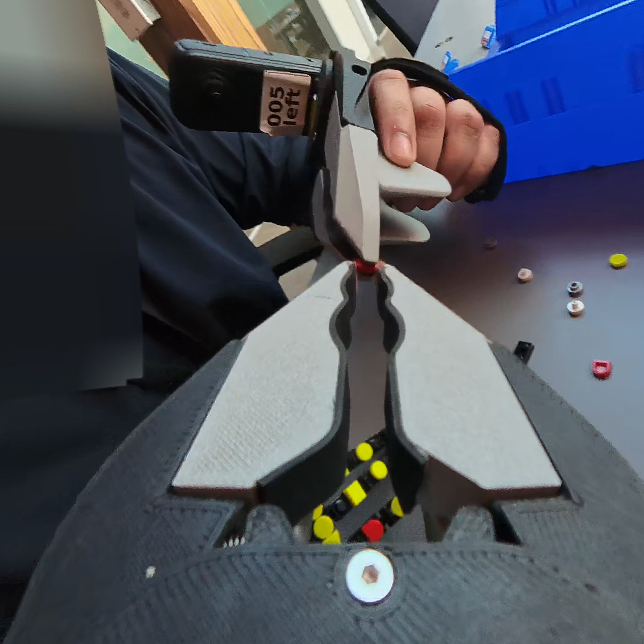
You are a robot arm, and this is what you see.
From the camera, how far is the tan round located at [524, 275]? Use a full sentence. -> The tan round located at [524, 275] appears at a camera distance of 23.5 cm.
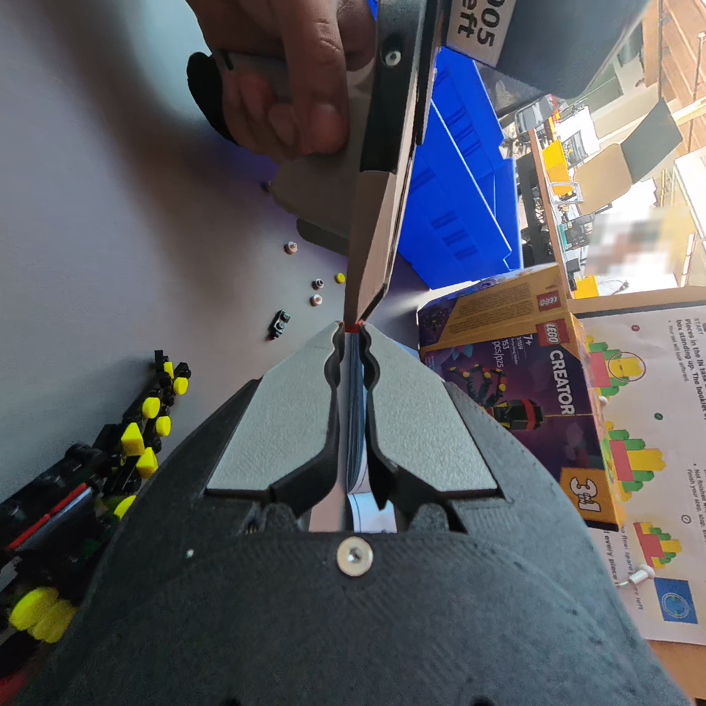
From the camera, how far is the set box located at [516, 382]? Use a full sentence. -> The set box located at [516, 382] appears at a camera distance of 25.2 cm.
